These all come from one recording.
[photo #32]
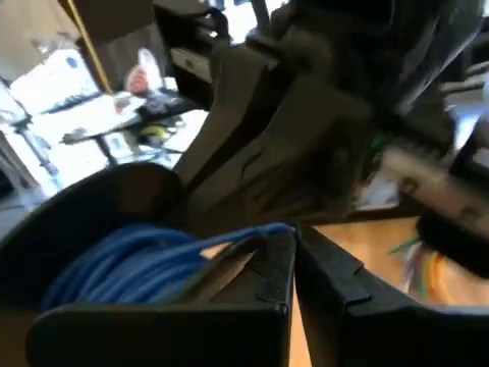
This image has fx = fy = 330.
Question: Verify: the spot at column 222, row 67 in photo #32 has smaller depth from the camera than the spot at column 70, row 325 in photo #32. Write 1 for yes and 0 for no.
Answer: 0

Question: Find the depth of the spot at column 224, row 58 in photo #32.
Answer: Around 12.8 centimetres

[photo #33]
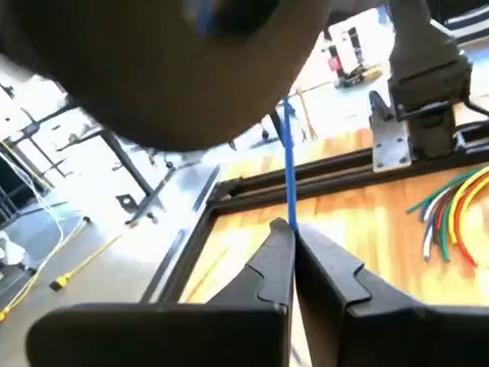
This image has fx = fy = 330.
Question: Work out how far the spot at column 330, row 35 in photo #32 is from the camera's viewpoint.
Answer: Around 12.5 centimetres

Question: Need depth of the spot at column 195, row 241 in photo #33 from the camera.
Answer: Around 46.2 centimetres

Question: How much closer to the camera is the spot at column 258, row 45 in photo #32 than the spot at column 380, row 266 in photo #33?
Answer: 17.5 centimetres

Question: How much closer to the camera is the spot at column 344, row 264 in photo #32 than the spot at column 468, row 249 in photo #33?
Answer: 20.6 centimetres

